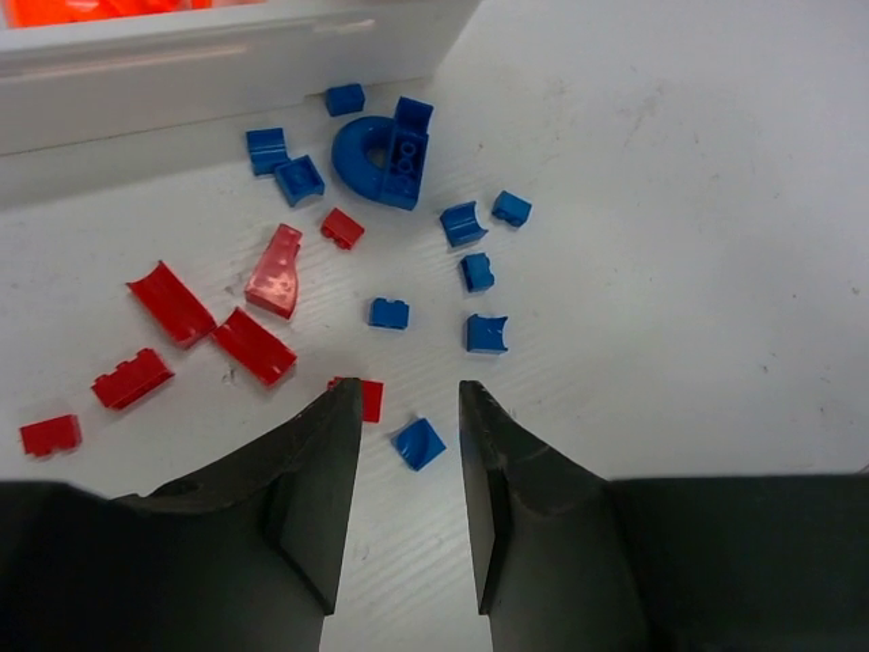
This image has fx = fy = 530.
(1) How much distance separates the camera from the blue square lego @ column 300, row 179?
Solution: 22.7 cm
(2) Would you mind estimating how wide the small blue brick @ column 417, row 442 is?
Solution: 1.7 cm
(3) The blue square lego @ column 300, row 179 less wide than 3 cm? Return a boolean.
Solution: true
